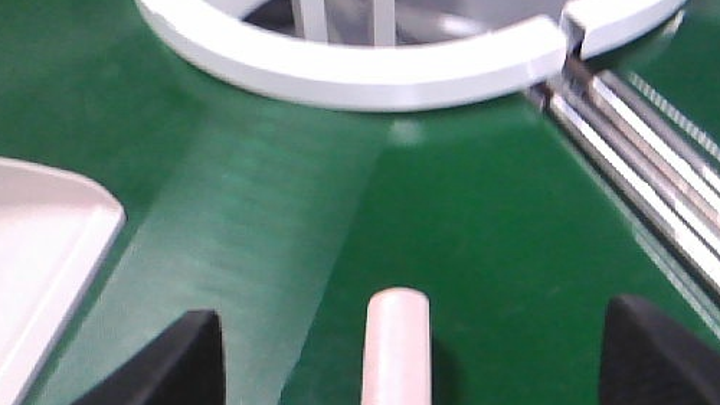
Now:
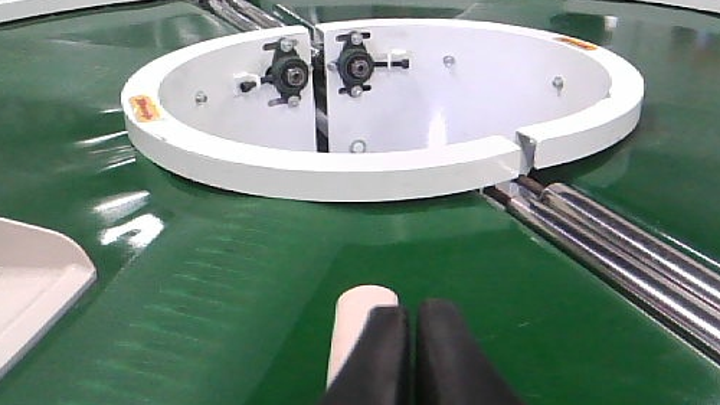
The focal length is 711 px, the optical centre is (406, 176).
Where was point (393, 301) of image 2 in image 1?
[424, 307]
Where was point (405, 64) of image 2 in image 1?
out of view
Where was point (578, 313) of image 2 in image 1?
[610, 274]
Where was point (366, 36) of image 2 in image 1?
out of view
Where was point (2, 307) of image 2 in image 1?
[39, 260]
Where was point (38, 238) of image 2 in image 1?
[60, 182]
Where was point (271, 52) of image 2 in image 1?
out of view
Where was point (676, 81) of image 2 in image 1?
out of view
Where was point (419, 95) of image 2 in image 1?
out of view
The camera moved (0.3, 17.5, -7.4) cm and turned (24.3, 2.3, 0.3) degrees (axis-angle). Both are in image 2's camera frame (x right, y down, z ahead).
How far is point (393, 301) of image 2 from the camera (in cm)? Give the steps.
Same point in image 1: (424, 307)
Lens distortion: small
Without the rotation = (424, 307) rotated by (-24.3, -2.3, -0.3) degrees = (397, 669)
Shift in y = 669 − 301 = 368 px
Pixels from centre = 669 − 176 = 493 px
Depth = (focal length × move down − pixels from centre × move ahead) ÷ shift = (711 × 17.5 − 493 × (-7.4)) ÷ 368 = (12442.5 − (-3648.2)) ÷ 368 = 16090.7 ÷ 368 = 43.7 cm
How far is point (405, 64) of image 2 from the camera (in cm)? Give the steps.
Same point in image 1: out of view, so can't triangulate
Depth by eye ≈ 117.1 cm
